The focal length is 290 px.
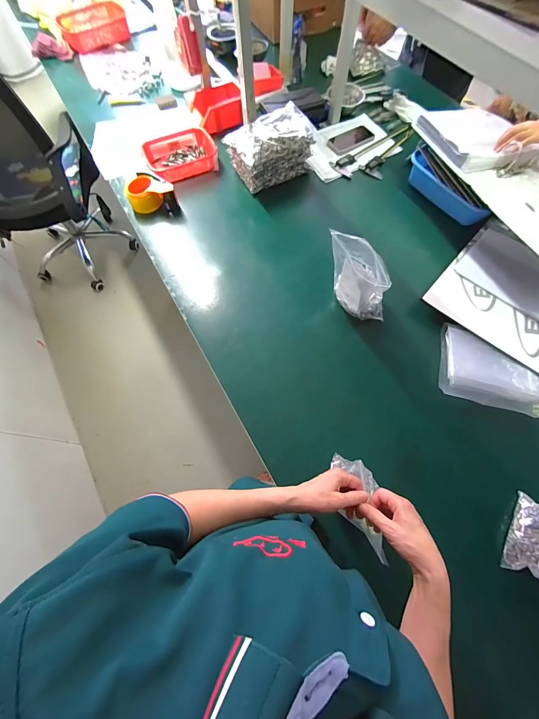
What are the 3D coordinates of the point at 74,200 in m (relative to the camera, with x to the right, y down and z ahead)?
(-0.903, -0.736, 1.328)

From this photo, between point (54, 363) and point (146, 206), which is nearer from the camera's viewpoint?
point (146, 206)

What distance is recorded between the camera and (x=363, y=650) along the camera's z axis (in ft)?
0.609

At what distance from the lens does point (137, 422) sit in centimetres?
150.2

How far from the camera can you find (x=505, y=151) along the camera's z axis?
2.483 feet

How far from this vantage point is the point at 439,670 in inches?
12.54

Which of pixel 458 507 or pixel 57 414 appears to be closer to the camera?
pixel 458 507

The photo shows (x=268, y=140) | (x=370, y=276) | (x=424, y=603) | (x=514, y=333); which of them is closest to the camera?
(x=424, y=603)

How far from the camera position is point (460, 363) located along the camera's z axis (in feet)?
2.109

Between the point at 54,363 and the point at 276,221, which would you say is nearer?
the point at 276,221

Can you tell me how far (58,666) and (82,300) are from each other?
1.974 m

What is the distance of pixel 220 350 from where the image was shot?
696 mm

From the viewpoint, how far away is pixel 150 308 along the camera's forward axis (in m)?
1.711

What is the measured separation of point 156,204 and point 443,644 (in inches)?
42.47

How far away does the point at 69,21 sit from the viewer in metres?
1.312

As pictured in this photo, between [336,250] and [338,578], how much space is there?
0.566 meters

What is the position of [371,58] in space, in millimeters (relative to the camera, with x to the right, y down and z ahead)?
(395, -1167, 1112)

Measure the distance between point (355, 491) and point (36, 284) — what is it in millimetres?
2170

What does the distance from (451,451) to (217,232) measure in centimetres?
82.6

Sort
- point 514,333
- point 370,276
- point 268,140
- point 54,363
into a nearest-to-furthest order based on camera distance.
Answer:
point 370,276 → point 514,333 → point 268,140 → point 54,363

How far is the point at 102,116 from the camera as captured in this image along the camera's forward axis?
42.81 inches

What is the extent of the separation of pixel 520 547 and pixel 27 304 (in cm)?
231.7

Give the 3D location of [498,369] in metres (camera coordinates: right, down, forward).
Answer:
(0.510, 0.023, 0.639)
